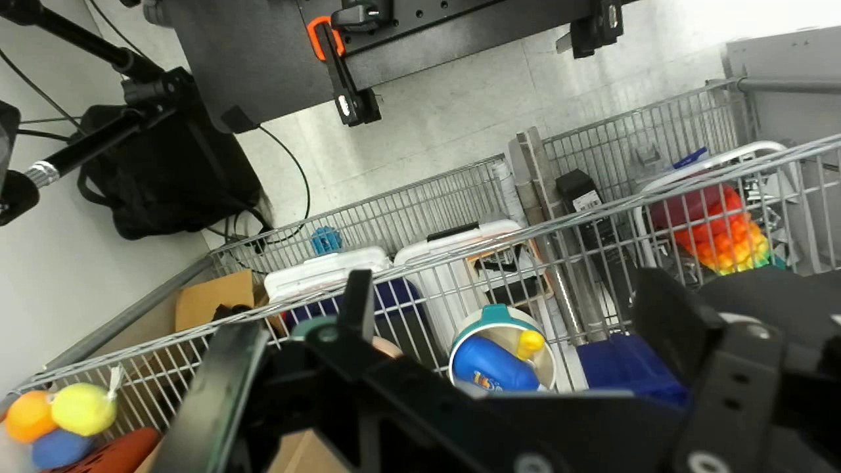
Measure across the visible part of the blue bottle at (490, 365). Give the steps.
Actual size ≈ 10.2 cm
Opposite edges: (456, 352), (539, 385)
Apparent size = √((539 − 456)² + (385 − 352)²) = 89 px
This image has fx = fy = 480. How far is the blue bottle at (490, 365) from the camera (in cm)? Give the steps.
Depth = focal length × actual size / apparent size = 480 × 10.2 / 89 = 55.0 cm
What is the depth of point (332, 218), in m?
1.328
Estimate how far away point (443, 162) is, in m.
1.280
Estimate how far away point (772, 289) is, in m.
0.510
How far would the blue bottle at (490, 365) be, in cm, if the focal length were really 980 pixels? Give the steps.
Depth = focal length × actual size / apparent size = 980 × 10.2 / 89 = 112.3 cm
